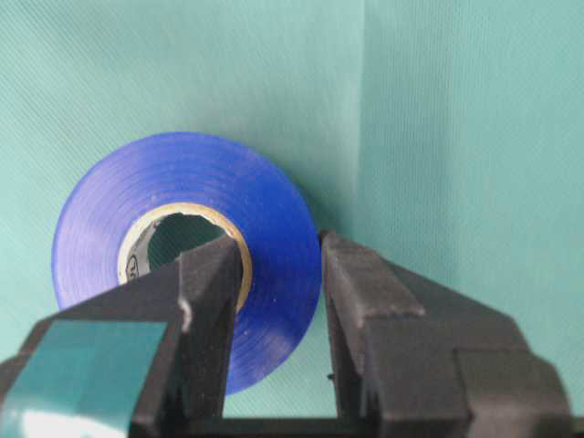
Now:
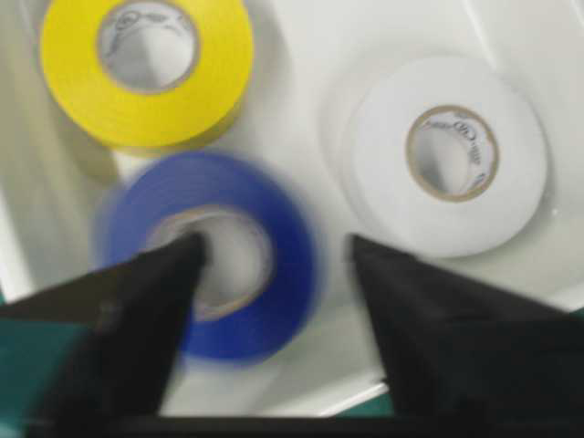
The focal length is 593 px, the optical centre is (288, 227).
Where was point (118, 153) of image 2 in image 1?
out of view
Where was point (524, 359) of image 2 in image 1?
on the gripper
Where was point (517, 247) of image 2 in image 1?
out of view
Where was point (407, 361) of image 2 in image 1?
on the gripper
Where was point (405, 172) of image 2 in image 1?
out of view
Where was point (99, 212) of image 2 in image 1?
out of view
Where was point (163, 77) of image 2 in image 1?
out of view
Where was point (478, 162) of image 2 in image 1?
out of view
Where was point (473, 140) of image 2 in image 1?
out of view
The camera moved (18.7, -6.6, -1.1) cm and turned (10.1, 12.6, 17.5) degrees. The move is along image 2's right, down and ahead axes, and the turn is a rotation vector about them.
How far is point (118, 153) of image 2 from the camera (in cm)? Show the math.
Match in image 1: out of view, so can't triangulate
Estimated depth ≈ 22.6 cm
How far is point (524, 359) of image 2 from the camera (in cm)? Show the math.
Match in image 1: it moves with the camera, so can't triangulate
Estimated depth ≈ 8.0 cm
